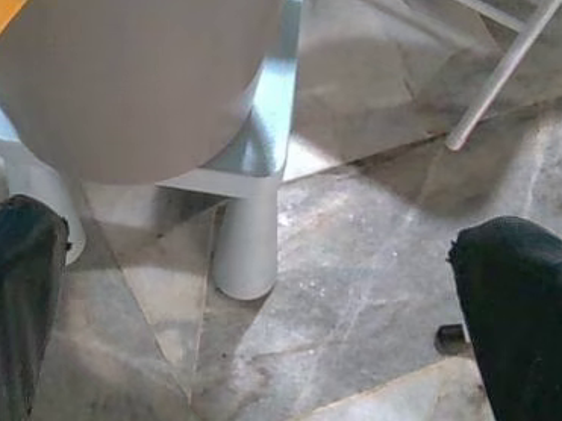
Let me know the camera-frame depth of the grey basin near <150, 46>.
14.2 inches
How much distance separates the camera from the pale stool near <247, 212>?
25.8 inches
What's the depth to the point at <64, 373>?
29.3 inches
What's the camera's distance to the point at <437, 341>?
32.7 inches
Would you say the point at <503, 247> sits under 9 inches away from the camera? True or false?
true
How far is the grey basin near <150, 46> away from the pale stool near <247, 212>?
12.4 inches
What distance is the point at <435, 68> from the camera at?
40.8 inches
